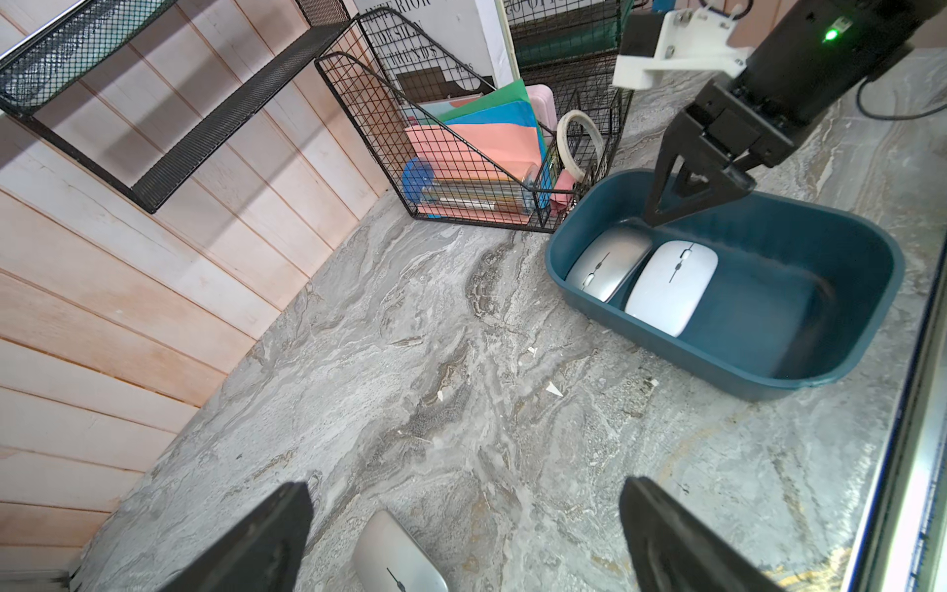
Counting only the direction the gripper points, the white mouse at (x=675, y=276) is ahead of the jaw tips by 23.9cm.
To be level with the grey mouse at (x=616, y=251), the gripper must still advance 28.7cm.
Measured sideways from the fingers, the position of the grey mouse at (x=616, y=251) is 16.7cm right.
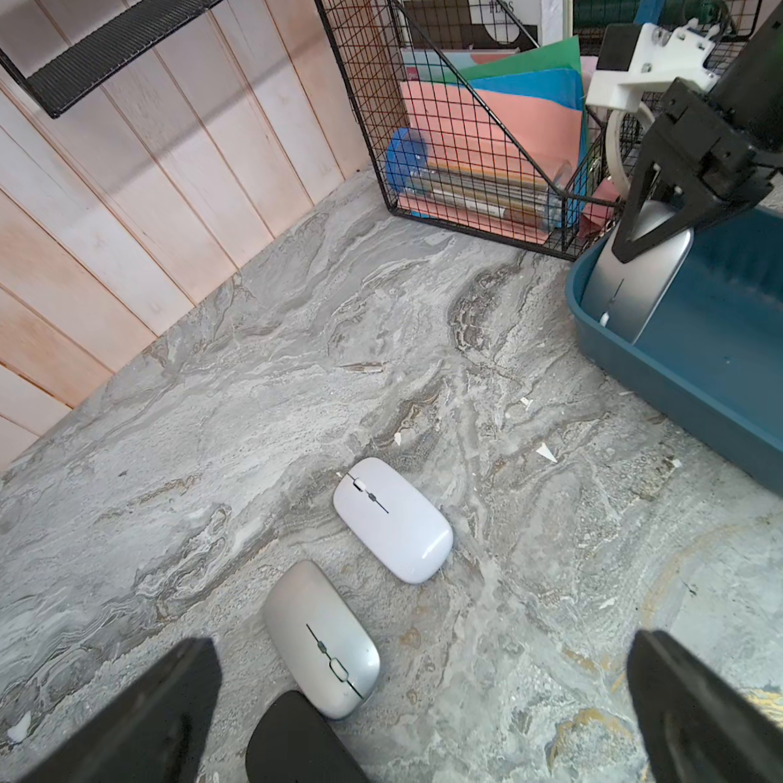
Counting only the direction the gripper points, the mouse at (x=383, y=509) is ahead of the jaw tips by 20.9cm.
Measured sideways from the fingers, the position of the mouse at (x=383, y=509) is 3.1cm left.
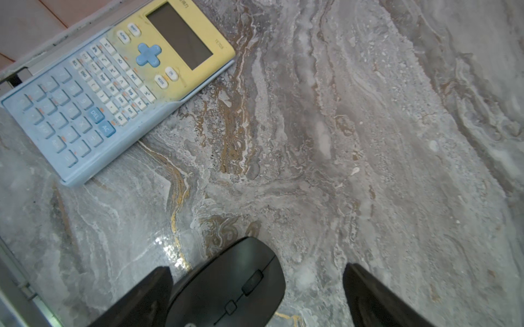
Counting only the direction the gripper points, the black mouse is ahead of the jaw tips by 1.2cm.
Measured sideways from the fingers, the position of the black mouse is 1.7cm left.
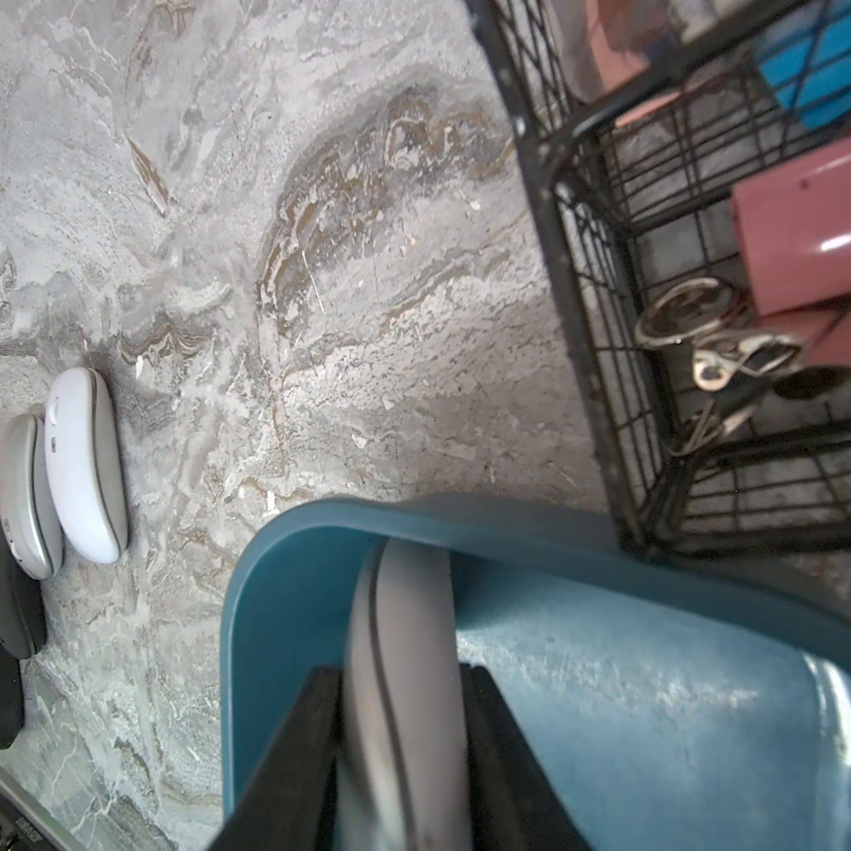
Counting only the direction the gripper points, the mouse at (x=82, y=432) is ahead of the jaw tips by 17.1cm.
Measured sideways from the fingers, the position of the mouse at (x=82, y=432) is 18.0cm left.
